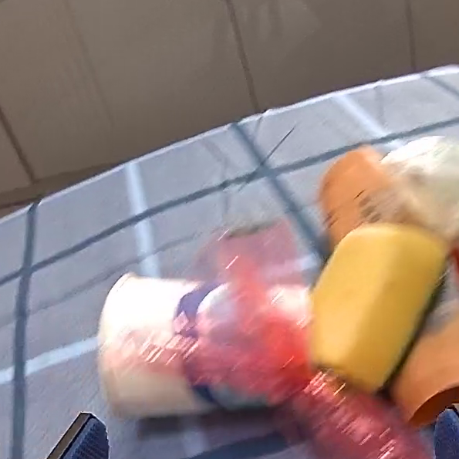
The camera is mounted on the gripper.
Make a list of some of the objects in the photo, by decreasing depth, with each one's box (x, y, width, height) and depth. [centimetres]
- white paper cup: [97, 274, 212, 144], 19.2 cm
- yellow sponge: [310, 223, 137, 169], 19.1 cm

